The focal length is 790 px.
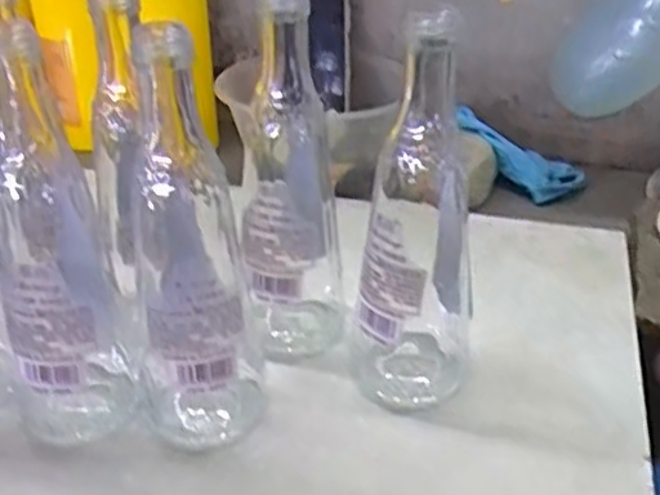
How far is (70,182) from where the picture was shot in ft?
1.25

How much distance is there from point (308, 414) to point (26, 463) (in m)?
0.15

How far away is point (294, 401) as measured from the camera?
44.8cm

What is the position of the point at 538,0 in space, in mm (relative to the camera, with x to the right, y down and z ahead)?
(186, -221, 699)

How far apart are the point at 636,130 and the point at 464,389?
400mm

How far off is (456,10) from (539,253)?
0.26 meters

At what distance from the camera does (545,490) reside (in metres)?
0.39

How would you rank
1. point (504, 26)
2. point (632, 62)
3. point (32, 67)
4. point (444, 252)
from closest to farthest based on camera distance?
1. point (32, 67)
2. point (444, 252)
3. point (632, 62)
4. point (504, 26)

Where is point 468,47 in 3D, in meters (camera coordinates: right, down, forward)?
(0.128, -0.185, 0.723)

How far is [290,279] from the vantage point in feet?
1.50

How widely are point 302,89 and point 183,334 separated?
146 millimetres

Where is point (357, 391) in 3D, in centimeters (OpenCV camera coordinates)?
(1.6, 8.4, 46.1)

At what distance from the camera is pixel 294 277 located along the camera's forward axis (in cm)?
45.6

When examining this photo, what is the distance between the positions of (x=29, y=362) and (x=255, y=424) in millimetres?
122

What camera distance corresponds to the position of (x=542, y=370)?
468 mm

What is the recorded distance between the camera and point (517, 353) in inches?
18.93

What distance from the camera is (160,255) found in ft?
1.26

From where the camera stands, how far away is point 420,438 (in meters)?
0.43

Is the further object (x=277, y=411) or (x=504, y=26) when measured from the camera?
(x=504, y=26)

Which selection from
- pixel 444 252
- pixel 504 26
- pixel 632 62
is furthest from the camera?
pixel 504 26

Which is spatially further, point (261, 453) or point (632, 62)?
point (632, 62)

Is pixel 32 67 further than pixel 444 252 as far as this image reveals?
No

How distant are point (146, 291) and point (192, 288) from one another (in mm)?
30
